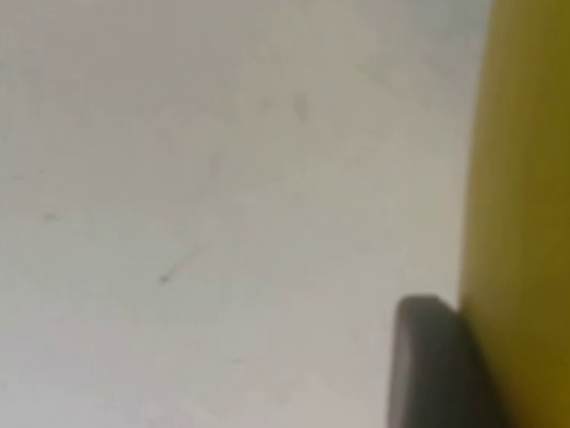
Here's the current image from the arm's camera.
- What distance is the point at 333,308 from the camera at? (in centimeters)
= 21
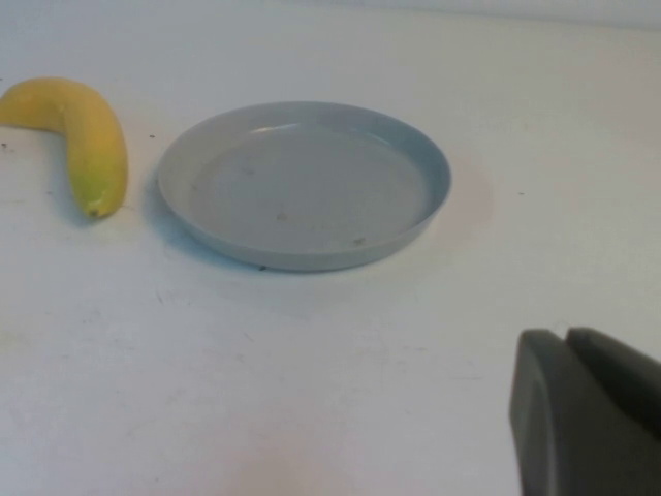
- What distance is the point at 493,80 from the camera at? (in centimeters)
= 59
